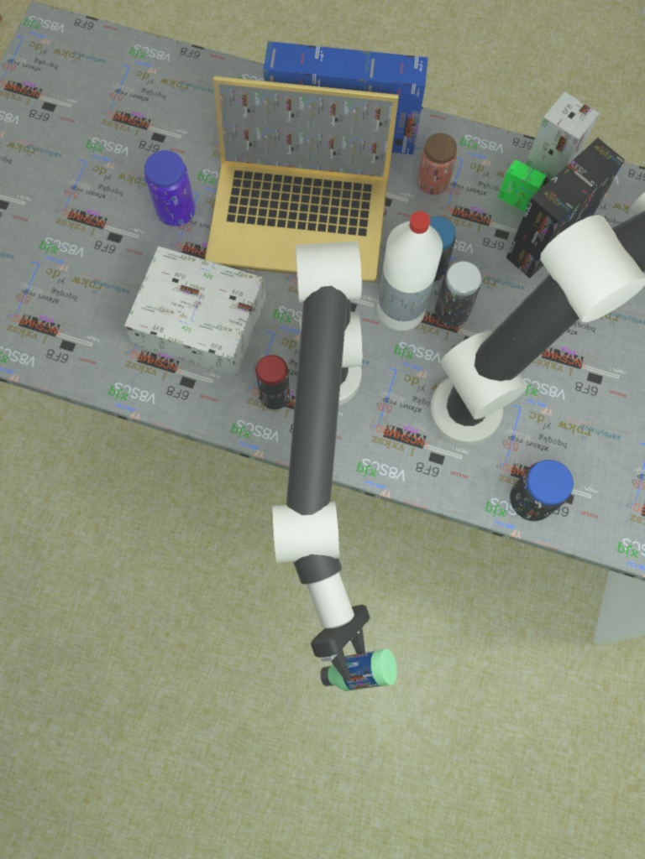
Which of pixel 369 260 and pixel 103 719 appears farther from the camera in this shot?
pixel 103 719

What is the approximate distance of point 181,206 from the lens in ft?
5.315

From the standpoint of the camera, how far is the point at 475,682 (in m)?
2.186

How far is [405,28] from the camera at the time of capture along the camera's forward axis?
276.4 cm

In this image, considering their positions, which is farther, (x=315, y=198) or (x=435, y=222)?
(x=315, y=198)

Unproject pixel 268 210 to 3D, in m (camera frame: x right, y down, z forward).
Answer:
(-0.102, -0.412, 1.678)

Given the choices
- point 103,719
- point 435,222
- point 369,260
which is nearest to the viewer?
point 435,222

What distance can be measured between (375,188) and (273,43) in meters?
0.316

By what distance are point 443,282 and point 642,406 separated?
16.62 inches

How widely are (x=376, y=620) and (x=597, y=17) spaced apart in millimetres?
1981

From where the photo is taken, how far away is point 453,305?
5.045 ft

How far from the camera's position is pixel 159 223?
1.682 meters

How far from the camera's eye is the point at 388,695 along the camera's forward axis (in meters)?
2.176

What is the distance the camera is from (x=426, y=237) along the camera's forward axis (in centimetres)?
136.1

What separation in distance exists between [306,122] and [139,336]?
485 mm

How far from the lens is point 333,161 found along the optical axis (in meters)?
1.670

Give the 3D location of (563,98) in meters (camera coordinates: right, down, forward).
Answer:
(0.416, -0.573, 1.546)
